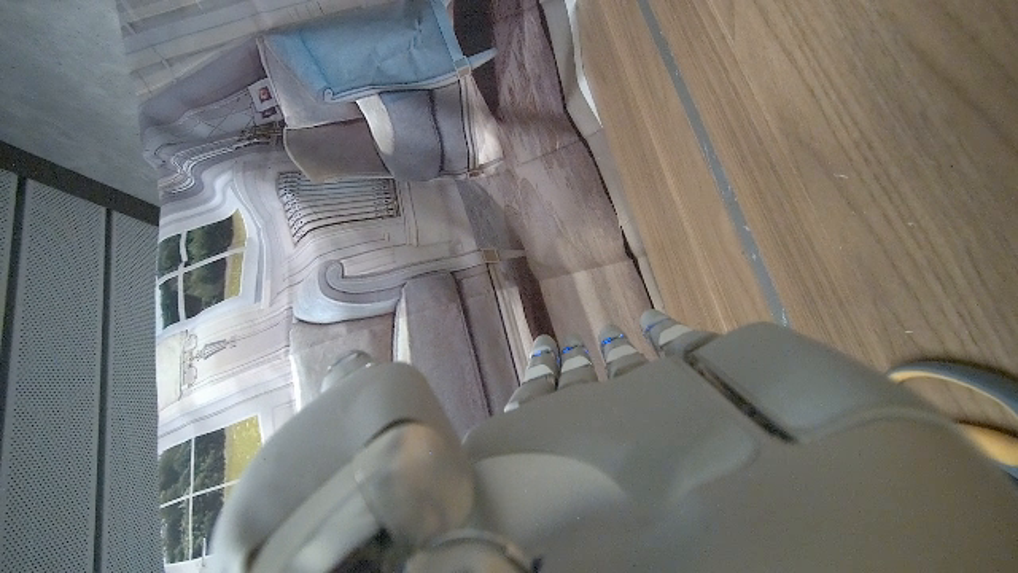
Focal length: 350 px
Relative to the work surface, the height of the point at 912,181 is zero inches.
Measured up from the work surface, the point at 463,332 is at twelve inches.
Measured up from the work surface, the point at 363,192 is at sixteen inches.
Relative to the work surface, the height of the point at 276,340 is twenty-three inches.
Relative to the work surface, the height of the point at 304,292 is twenty inches.
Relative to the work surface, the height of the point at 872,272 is zero inches.
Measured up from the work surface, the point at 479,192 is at nine inches.
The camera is seven inches above the work surface.
